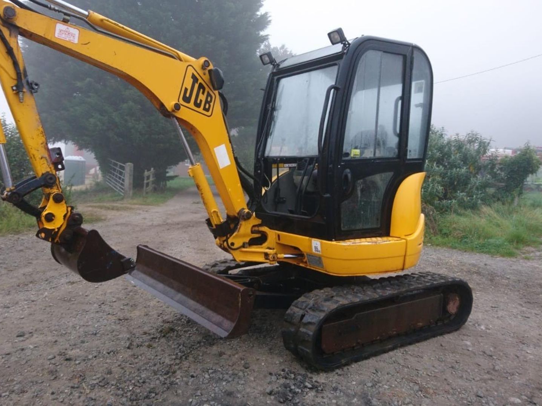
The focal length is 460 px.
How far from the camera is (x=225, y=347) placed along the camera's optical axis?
3.86 m

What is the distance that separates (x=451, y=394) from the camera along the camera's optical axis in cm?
334

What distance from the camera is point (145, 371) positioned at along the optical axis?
11.0ft

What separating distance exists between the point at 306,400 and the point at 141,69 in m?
2.66

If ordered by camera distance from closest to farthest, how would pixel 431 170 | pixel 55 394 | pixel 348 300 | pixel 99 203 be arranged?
pixel 55 394
pixel 348 300
pixel 431 170
pixel 99 203

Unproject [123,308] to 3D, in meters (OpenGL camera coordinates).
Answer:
(-1.51, -1.08, -4.65)

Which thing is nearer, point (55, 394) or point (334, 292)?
point (55, 394)

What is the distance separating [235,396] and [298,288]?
1560mm

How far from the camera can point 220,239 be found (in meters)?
4.03

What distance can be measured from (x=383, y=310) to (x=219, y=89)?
2287mm

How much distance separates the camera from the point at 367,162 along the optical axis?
3.96m

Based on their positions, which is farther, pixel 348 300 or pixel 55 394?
pixel 348 300

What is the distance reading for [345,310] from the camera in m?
3.73

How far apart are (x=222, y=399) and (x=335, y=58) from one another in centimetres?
278

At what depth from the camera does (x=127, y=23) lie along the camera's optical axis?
53.5ft

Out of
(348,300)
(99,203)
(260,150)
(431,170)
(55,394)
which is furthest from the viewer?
(99,203)

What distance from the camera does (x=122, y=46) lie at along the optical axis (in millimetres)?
3361

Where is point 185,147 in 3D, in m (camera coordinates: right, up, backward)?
(-0.68, 0.44, -3.64)

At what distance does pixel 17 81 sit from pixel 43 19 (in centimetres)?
47

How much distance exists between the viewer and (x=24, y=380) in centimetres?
312

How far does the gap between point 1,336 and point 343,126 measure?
11.2 feet

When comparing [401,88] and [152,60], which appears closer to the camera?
[152,60]

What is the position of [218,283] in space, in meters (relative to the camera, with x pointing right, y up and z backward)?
(-0.41, -0.62, -3.56)
